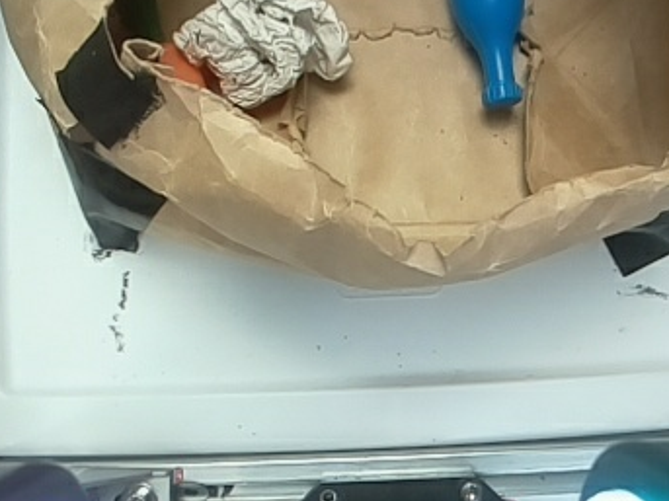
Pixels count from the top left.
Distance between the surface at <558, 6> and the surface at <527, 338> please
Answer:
153 millimetres
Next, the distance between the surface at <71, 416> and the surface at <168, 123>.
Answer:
171 millimetres
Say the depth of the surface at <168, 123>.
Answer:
175 millimetres
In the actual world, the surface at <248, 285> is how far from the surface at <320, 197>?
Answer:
130 millimetres
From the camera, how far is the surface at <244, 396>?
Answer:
285 millimetres
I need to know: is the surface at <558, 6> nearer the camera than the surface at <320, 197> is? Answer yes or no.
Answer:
no
